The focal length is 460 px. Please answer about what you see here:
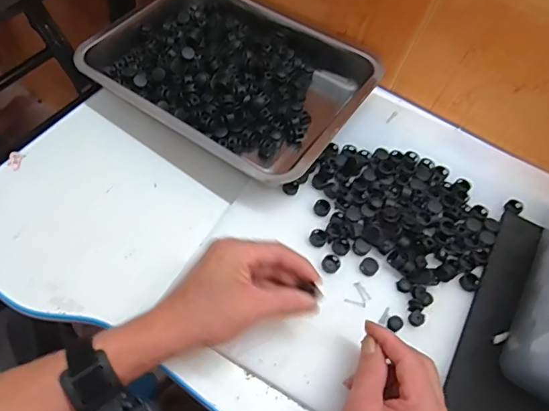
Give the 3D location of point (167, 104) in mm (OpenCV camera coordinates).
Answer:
(-123, -117, 517)

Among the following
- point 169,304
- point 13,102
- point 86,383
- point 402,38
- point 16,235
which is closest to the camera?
point 86,383

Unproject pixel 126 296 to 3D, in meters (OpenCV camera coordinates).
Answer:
(-0.141, 0.086, 0.430)

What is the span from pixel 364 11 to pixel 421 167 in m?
0.204

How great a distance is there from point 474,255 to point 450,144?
0.144 metres

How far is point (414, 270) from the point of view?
1.521 feet

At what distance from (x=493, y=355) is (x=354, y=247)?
150mm

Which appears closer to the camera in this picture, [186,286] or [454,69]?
[186,286]

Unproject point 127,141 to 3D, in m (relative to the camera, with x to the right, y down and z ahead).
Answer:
(-0.171, -0.074, 0.519)

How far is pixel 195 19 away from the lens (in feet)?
1.998

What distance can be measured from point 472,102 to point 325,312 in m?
0.326

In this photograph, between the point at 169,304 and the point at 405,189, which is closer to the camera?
the point at 169,304

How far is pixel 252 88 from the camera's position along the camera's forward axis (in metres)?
0.543

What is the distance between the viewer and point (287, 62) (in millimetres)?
594

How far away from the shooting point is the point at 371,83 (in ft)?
1.772

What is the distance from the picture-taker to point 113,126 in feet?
1.721

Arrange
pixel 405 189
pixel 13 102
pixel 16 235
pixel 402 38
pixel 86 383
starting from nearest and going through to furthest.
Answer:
pixel 86 383 < pixel 16 235 < pixel 405 189 < pixel 402 38 < pixel 13 102

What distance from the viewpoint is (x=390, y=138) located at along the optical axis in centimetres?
55.8

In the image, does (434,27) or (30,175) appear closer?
(30,175)

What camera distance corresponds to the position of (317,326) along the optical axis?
1.411ft

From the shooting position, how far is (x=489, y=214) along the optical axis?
524 millimetres

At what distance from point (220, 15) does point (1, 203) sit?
0.374 meters

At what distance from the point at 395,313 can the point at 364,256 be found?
6.1cm
